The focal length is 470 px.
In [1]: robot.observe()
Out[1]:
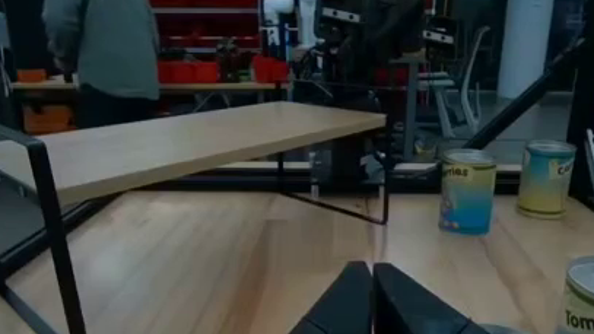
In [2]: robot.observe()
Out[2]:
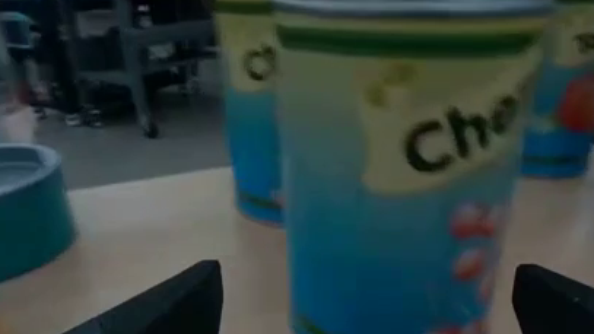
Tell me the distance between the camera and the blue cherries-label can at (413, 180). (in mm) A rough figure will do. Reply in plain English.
99 mm.
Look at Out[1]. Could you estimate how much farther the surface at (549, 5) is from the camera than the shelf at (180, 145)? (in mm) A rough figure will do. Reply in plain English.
My estimate is 3225 mm.
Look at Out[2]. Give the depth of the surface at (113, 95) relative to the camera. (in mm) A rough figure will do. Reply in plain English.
Approximately 3685 mm.
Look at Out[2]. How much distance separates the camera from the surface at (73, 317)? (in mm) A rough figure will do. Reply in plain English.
158 mm or so.
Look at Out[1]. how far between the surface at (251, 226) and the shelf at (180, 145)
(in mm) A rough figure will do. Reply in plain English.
Best guess: 211 mm.
